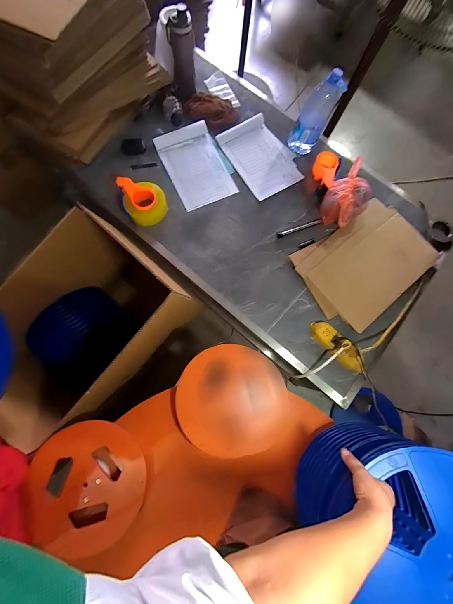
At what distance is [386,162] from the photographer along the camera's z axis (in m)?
1.745

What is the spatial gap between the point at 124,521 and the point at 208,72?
1519 millimetres

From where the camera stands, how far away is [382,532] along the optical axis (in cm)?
31.1

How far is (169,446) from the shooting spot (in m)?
0.648

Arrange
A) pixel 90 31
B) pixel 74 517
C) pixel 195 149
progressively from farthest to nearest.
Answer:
pixel 195 149 > pixel 90 31 > pixel 74 517

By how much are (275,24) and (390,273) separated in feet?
7.187

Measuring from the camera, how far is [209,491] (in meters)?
0.613

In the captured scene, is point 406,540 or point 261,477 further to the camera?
point 261,477

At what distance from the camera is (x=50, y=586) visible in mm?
196

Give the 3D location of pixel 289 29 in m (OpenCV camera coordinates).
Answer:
(0.458, -1.998, 1.819)

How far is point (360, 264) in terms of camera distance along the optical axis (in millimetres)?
837

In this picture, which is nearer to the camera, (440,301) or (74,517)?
(74,517)

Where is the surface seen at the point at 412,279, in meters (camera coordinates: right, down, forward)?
(0.619, -0.076, 0.824)

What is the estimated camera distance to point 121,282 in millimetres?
1105

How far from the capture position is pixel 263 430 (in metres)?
0.633

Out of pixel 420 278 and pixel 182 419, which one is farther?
pixel 420 278

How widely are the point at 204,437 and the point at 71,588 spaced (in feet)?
1.441

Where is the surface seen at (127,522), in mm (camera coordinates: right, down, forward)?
(-228, 506, 570)

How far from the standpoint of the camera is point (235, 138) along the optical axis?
93.7 cm

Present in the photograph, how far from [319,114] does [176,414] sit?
103.0cm

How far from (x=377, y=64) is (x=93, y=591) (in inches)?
83.97

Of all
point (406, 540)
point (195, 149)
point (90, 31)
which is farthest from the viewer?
point (195, 149)

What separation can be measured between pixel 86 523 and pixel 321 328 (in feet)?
2.529
